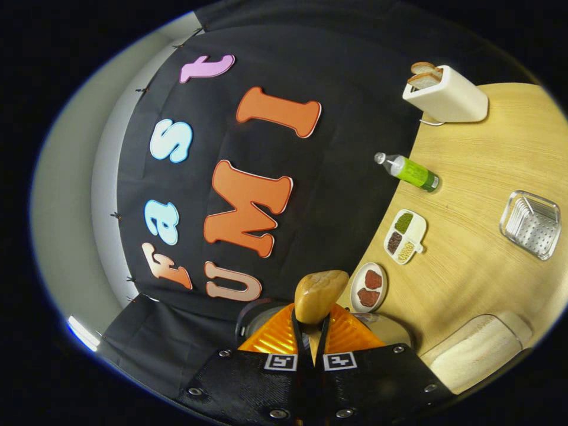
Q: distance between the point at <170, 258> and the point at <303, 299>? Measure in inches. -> I'd say 37.9 inches.
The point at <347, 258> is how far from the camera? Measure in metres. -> About 0.755 metres.
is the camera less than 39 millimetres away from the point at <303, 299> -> no
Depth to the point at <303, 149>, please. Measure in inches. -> That's 24.4 inches.
